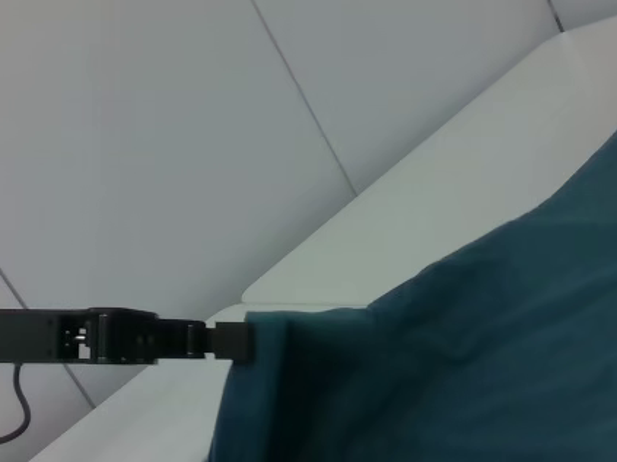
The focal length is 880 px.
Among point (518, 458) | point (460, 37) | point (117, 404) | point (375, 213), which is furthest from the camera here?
point (460, 37)

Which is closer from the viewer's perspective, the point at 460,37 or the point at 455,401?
the point at 455,401

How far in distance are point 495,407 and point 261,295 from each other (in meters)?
0.414

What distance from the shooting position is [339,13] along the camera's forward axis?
104.6cm

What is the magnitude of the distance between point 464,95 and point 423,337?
0.646 metres

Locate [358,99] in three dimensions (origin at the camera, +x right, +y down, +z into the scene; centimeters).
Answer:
(5.8, -15.6, 105.9)

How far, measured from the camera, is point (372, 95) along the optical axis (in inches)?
42.17

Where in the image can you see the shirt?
(482, 430)

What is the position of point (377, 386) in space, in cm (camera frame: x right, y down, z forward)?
(4.1, 9.4, 53.2)

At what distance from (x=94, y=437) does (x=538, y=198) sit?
1.391 ft

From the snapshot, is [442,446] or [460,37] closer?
[442,446]

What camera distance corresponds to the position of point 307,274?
0.852 m

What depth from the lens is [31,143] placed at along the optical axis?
84.3 centimetres

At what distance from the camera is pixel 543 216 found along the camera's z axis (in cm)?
67.0

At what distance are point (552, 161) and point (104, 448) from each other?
1.500ft

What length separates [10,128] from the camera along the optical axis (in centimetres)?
83.2

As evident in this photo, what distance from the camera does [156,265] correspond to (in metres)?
0.917

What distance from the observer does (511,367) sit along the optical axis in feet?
1.680
